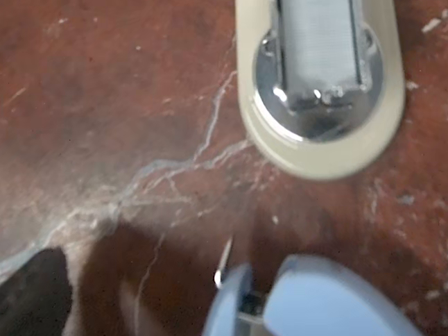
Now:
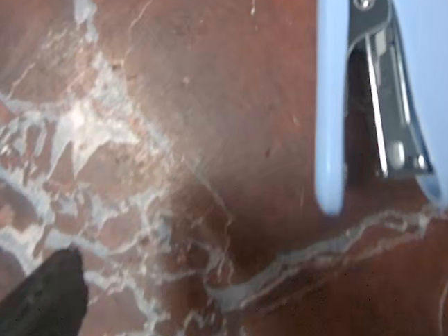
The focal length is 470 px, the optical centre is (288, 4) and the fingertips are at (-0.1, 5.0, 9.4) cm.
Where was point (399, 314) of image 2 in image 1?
[92, 327]
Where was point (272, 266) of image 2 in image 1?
out of view
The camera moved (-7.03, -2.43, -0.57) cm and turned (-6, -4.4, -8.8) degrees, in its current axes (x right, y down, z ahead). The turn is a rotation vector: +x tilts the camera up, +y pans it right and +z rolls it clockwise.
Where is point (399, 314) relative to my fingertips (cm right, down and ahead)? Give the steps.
Same point in image 1: (92, 327)
Lens distortion: small
Corrected for the turn = (92, 327) rotated by (6, 4.4, 8.8) degrees = (104, 224)
Disparity in x = 104 - 399 = -295 px
Pixels from centre = 104 - 288 = -184 px
Depth = (focal length * move right - pixels from centre * move ahead) / disparity = (470 * (-7.03) - (-184) * (-0.57)) / (-295) = (-3304.1 - 104.88) / (-295) = -3408.98 / (-295) = 11.6 cm
Right of the camera ≈ 2.8 cm
Down from the camera ≈ 7.2 cm
Offset = (right, down, depth) - fingertips = (2.8, 7.2, 11.6) - (-0.1, 5.0, 9.4) = (2.9, 2.2, 2.2) cm
Between the fingers? no
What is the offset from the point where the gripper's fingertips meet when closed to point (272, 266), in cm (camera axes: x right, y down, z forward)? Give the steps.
Same point in image 1: out of view, so can't triangulate
Depth by eye ≈ 12.1 cm
Right of the camera ≈ -0.4 cm
Down from the camera ≈ 6.3 cm
Offset = (right, down, depth) - fingertips = (-0.4, 6.3, 12.1) - (-0.1, 5.0, 9.4) = (-0.3, 1.3, 2.7) cm
Between the fingers? no
